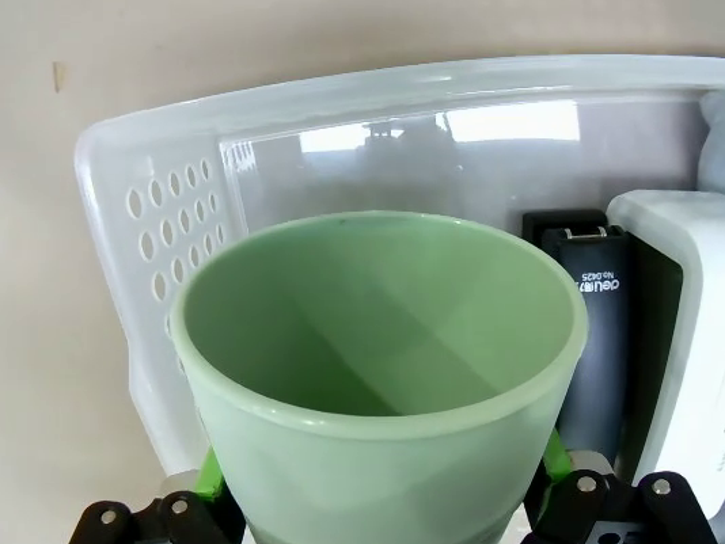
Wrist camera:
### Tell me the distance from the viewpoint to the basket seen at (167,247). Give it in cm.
About 13.2 cm

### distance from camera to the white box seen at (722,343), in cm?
About 11.8 cm

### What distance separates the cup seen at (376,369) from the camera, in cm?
About 14.0 cm

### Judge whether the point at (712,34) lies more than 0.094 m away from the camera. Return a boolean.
True

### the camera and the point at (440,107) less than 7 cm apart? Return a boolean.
False

